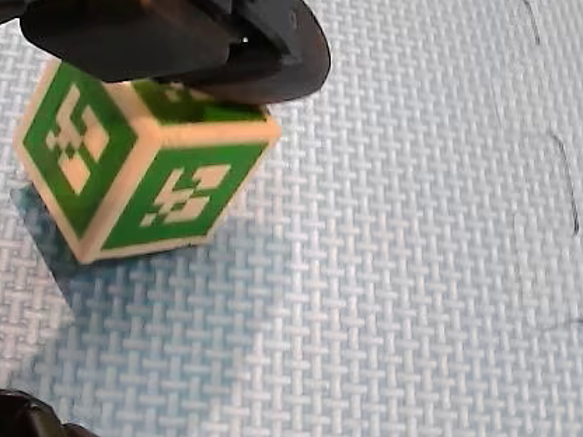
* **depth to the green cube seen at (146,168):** 15.8 centimetres
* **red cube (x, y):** no red cube in view
